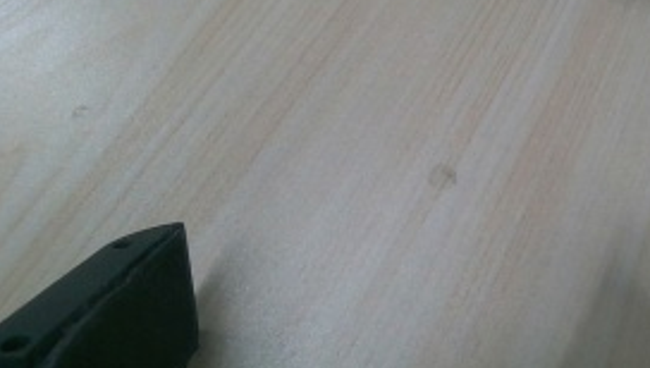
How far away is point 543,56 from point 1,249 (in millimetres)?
130

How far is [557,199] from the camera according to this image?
4.20 inches

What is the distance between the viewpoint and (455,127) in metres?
0.12

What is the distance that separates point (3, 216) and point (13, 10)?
63 mm

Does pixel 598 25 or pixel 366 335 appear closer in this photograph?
pixel 366 335

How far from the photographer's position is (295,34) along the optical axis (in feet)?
0.45

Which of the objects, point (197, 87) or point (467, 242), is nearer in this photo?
point (467, 242)

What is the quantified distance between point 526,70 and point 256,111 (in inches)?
2.63

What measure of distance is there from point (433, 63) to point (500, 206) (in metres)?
0.04

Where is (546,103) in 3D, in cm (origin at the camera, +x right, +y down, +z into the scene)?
(5.3, -1.9, 11.9)

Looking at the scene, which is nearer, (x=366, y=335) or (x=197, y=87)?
(x=366, y=335)

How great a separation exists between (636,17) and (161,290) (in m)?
0.13

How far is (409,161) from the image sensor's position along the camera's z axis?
0.12 m

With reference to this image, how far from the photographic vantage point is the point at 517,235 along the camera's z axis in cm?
10.3

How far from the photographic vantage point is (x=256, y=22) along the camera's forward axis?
0.14 m

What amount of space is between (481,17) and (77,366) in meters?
0.12

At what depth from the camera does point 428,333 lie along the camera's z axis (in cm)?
9.5

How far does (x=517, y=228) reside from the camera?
0.342ft

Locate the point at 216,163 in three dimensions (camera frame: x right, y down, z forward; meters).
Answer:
(-0.024, -0.004, 0.119)

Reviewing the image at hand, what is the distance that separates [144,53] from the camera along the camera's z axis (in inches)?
5.41

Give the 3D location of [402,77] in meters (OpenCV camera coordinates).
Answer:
(0.019, -0.026, 0.127)
